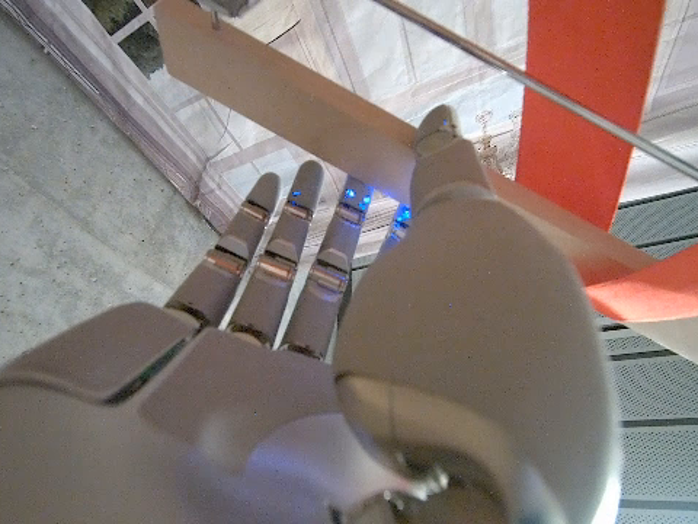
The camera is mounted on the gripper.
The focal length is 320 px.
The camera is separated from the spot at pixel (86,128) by 61.6 cm.
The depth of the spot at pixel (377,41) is 50.5 cm.
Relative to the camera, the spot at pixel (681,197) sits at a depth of 134.3 cm.
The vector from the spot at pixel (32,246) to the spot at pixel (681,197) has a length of 200.5 cm.
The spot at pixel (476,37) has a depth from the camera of 49.5 cm.
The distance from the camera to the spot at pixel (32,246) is 49.4 cm.
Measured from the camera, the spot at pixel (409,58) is 52.2 cm away.
